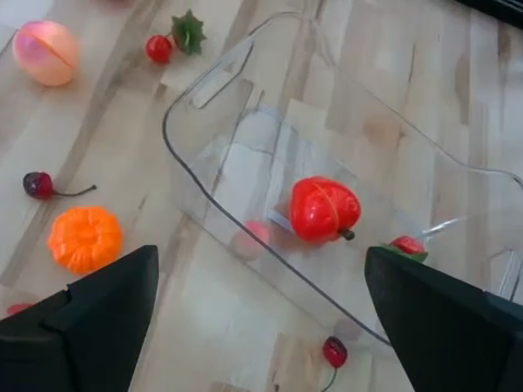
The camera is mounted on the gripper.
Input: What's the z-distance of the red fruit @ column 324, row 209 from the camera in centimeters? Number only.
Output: 28.4
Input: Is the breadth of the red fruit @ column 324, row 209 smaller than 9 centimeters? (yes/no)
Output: Yes
